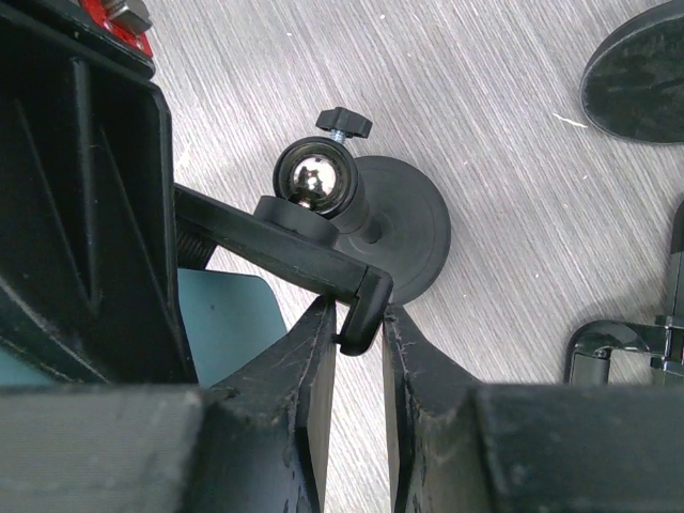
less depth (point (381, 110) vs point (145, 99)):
Point (145, 99)
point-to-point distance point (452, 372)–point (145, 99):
9 centimeters
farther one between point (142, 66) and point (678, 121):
Point (678, 121)
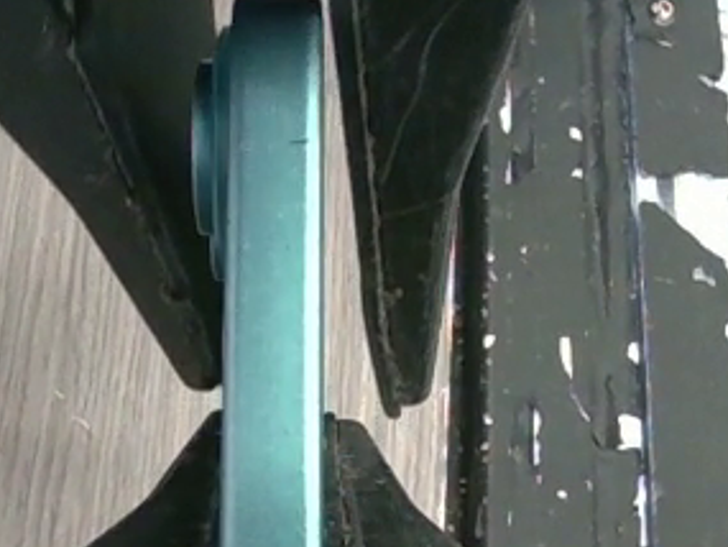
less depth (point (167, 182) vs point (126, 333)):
Point (167, 182)
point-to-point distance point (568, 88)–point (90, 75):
35 centimeters
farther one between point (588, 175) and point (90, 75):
Point (588, 175)
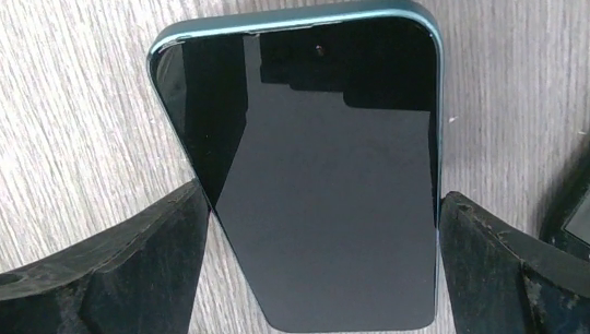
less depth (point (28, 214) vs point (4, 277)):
Point (4, 277)
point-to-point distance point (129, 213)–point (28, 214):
4 centimeters
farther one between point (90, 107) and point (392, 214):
Point (90, 107)
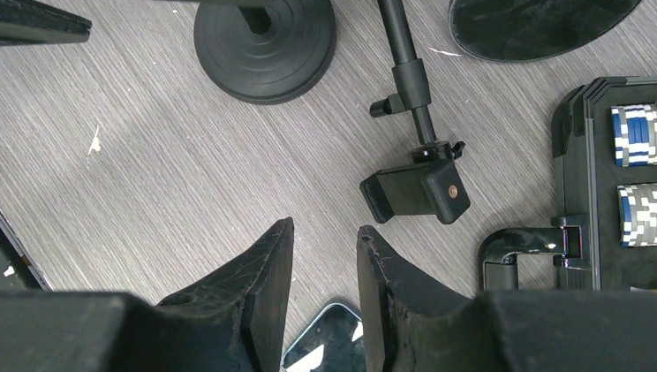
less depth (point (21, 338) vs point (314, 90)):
Point (21, 338)
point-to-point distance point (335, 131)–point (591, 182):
18 centimeters
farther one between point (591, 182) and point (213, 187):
Point (213, 187)
